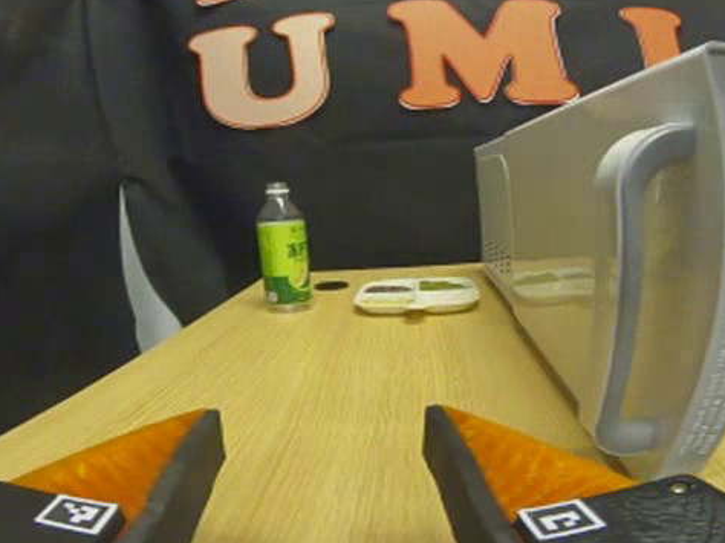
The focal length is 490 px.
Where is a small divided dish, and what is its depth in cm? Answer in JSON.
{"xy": [416, 294], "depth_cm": 64.5}
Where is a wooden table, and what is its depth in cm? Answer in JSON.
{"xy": [329, 399], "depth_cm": 36.3}
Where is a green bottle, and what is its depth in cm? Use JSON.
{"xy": [283, 247], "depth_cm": 62.1}
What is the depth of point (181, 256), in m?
1.063
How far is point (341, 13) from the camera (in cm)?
94.7
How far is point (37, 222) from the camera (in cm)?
80.7
